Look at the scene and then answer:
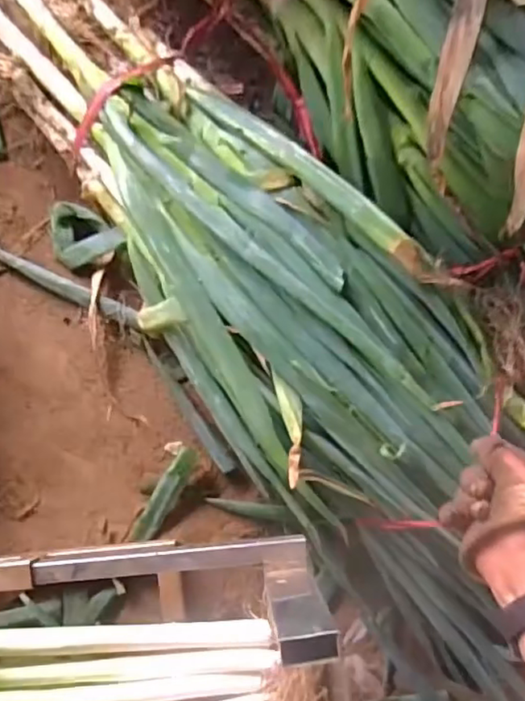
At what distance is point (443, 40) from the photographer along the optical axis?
53.5 cm

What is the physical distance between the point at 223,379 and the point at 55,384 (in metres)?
0.23

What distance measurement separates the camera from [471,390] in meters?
0.56

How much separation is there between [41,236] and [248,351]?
0.32 meters

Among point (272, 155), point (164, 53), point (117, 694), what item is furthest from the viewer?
point (164, 53)

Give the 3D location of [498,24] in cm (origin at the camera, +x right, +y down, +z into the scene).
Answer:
(17.7, -23.2, 52.6)

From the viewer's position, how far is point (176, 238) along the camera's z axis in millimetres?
616

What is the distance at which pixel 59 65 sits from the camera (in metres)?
0.66

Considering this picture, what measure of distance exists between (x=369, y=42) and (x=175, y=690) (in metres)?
0.62

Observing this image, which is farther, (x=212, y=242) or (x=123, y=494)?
(x=123, y=494)

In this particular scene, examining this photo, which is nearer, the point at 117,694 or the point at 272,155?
the point at 117,694

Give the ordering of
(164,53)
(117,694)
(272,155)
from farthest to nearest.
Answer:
(164,53) > (272,155) > (117,694)

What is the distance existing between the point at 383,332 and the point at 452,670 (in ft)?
1.38

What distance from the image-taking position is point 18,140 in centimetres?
74.3

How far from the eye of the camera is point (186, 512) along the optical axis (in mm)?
695

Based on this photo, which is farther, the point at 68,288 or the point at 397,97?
the point at 68,288

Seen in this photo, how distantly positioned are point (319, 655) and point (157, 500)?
37.3cm

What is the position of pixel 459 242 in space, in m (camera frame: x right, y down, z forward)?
(0.195, -0.096, 0.637)

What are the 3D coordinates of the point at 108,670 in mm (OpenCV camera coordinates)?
(-147, 303, 500)

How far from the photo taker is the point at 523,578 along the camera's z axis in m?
0.39

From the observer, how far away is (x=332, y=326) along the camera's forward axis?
565 mm

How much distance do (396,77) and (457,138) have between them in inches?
3.02

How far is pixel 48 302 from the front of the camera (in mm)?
728
